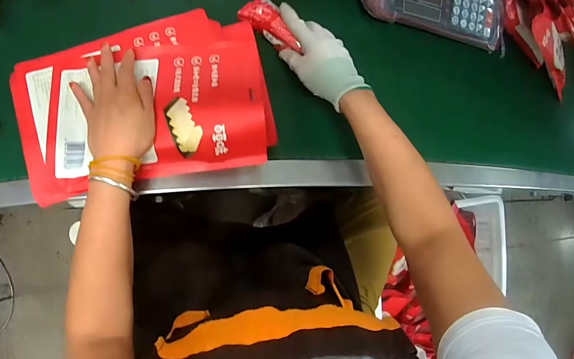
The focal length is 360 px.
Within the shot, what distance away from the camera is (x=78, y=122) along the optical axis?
415 millimetres

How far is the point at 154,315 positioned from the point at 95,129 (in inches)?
10.31

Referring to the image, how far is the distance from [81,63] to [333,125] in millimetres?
370

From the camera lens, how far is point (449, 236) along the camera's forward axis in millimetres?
350

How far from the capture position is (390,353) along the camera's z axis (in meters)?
0.232

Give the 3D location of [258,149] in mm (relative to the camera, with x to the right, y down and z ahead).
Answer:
(-34, -36, 428)

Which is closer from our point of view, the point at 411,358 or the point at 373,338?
the point at 411,358

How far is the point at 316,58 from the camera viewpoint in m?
0.440

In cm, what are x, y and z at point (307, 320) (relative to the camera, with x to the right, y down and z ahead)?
(2.0, 11.4, 27.7)

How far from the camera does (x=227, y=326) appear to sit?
0.287 metres

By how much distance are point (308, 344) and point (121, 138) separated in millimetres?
284

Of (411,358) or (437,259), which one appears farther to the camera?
(437,259)

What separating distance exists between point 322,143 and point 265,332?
30.3 cm

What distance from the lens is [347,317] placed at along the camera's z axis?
0.281 meters

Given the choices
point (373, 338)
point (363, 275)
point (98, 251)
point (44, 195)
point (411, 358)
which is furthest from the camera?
point (363, 275)

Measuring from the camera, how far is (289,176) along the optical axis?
1.662ft

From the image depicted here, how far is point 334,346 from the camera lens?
24.5 centimetres

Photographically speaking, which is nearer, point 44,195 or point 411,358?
point 411,358

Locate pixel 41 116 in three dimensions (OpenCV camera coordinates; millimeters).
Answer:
(-319, -99, 387)

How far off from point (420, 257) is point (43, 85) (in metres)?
0.527

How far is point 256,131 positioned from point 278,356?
258 millimetres

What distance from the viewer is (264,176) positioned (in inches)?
19.59

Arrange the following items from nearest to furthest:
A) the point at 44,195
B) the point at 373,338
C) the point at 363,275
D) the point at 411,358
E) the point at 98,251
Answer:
the point at 411,358 < the point at 373,338 < the point at 98,251 < the point at 44,195 < the point at 363,275
